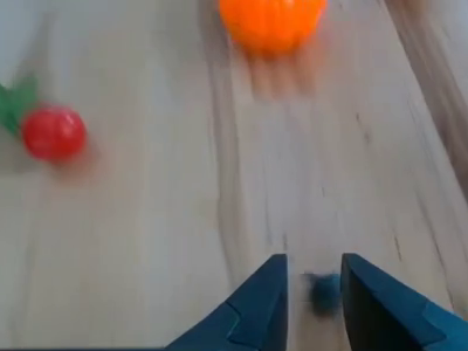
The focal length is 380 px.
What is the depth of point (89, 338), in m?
0.137
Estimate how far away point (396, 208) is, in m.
0.151
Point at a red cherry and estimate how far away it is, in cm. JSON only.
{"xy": [54, 131], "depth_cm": 16.1}
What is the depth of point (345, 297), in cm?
10.1
